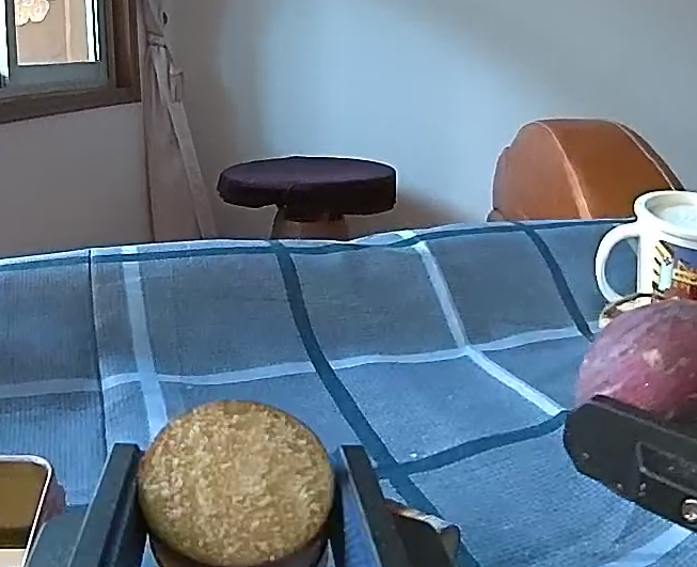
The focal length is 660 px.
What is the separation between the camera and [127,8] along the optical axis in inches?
87.20

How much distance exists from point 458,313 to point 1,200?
154.9 centimetres

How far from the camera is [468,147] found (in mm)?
2567

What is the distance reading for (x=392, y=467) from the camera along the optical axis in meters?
0.312

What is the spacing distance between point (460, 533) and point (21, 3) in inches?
82.73

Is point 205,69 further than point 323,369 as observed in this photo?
Yes

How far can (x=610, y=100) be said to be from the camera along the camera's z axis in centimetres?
240.5

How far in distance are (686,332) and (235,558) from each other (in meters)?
0.110

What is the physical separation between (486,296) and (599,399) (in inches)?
13.33

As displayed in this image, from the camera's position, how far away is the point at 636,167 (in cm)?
137.2

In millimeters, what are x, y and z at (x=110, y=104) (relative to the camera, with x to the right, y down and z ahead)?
(-827, -645, 2161)

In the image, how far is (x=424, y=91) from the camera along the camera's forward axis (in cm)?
252.2

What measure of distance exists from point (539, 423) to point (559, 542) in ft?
0.313

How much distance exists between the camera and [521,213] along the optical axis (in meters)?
1.820

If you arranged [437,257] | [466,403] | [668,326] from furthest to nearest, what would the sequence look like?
[437,257] → [466,403] → [668,326]

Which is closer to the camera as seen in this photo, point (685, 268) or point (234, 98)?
point (685, 268)

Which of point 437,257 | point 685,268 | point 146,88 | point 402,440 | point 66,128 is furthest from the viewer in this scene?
point 146,88

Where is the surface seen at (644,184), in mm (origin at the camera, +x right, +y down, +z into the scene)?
(655, -214, 1327)

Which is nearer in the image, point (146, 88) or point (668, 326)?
point (668, 326)

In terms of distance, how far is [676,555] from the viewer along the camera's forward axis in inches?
9.37

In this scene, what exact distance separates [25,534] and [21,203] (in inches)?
67.52

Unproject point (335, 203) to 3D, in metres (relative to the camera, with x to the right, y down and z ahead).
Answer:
(-0.040, -0.264, 2.174)

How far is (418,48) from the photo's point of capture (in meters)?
2.469
